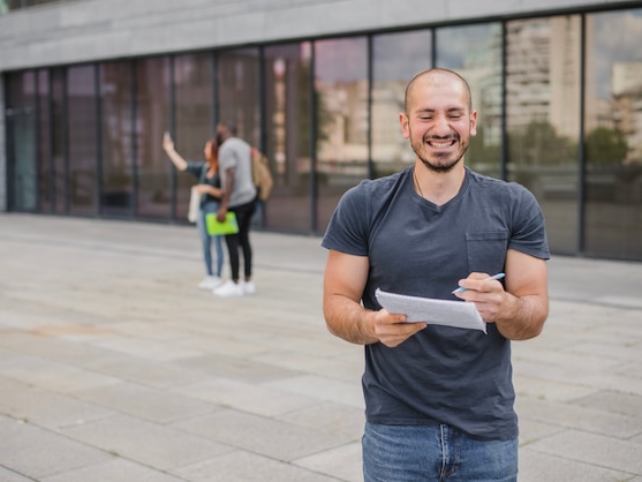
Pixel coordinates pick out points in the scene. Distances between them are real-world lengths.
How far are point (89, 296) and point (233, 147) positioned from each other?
2.34 metres

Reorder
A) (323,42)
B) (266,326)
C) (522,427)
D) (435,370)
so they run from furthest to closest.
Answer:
(323,42) → (266,326) → (522,427) → (435,370)

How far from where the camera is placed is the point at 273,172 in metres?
19.0

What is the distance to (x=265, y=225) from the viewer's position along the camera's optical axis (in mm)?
19348

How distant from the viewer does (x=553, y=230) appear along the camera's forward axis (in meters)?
15.1

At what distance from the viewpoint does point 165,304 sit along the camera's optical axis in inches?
423

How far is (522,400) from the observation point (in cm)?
656

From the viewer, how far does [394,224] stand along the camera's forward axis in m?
2.82

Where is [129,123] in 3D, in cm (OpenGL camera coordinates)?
(-419, 256, -2215)

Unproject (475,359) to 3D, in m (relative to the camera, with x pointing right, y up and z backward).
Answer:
(0.43, -0.33, -2.80)

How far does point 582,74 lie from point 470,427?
1260 centimetres

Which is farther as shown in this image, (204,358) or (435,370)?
(204,358)

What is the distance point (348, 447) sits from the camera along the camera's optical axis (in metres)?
5.56

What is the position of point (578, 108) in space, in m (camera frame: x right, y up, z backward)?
(3.70, 1.90, -14.64)

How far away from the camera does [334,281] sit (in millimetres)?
2899

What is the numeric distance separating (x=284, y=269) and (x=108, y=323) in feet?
14.7

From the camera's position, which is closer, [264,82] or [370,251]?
[370,251]

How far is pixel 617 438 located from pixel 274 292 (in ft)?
20.9

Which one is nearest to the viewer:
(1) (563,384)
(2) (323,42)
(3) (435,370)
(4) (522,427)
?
(3) (435,370)

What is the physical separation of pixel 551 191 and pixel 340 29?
15.4 feet

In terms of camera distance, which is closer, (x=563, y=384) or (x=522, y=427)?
(x=522, y=427)

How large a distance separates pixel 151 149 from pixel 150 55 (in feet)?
6.48

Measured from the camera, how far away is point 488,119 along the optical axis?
1573 centimetres
